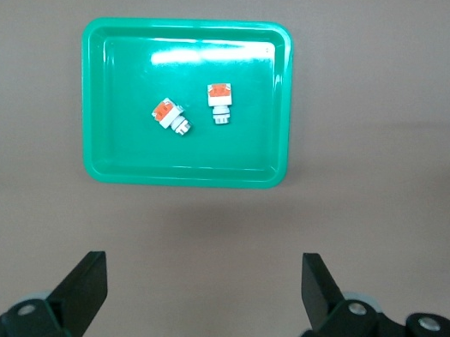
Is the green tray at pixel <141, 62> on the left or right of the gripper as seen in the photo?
It's left for the green tray at pixel <141, 62>.

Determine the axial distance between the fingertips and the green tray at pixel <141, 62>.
Still 40.1 cm.

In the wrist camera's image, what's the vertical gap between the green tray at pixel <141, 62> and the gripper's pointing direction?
Target offset 14.8 cm up.

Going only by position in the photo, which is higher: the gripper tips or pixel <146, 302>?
In the photo, the gripper tips appear higher than pixel <146, 302>.

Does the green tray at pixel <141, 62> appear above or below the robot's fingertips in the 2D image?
In the 2D image, the green tray at pixel <141, 62> is above the robot's fingertips.

